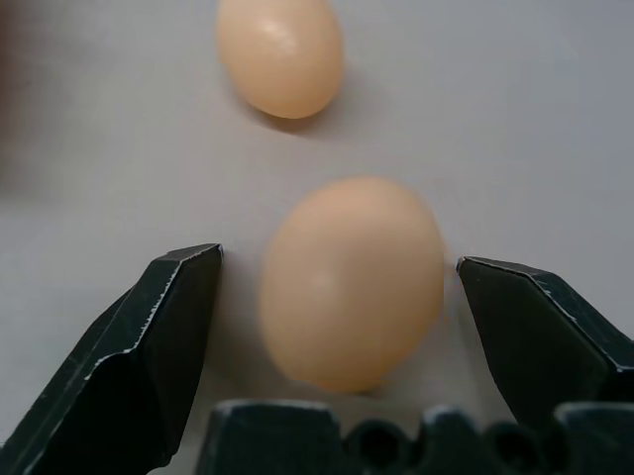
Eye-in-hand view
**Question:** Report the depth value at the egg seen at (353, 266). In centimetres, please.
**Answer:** Around 7.4 cm

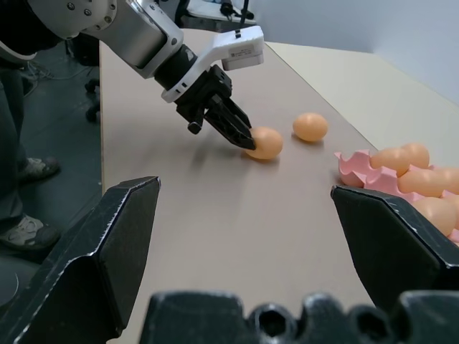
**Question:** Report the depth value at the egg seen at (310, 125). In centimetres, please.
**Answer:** Around 38.6 cm

